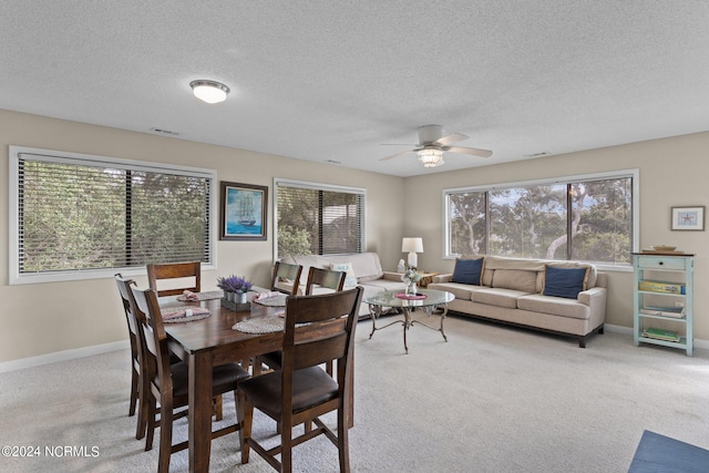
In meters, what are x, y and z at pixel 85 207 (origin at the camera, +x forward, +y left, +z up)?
(3.64, 2.76, 0.30)

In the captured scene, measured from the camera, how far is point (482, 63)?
2.33 m

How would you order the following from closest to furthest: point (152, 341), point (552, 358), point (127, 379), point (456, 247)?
point (152, 341) → point (127, 379) → point (552, 358) → point (456, 247)

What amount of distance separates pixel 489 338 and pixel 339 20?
3772mm

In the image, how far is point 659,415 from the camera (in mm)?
2475

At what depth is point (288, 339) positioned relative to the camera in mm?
1588

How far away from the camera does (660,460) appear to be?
4.68ft

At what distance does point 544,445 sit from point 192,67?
3.29 meters

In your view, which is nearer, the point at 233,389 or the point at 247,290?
the point at 233,389

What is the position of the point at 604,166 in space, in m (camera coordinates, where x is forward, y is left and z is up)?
(4.59, -3.23, 0.90)

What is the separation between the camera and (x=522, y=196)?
217 inches

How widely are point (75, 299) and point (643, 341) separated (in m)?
6.10

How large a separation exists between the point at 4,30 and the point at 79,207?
2043mm

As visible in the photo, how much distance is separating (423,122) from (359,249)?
3.25m

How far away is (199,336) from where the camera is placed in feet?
5.80

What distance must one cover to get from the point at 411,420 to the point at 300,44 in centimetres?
252

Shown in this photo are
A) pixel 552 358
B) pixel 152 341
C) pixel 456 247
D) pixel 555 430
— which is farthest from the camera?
pixel 456 247

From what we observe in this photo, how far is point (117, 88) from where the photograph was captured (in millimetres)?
2740

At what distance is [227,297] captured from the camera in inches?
94.0

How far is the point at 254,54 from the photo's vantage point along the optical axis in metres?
2.23

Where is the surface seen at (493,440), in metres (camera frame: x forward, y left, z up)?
(2.20, -0.86, -1.26)

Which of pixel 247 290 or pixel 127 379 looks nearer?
pixel 247 290

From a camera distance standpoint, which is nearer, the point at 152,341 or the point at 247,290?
the point at 152,341
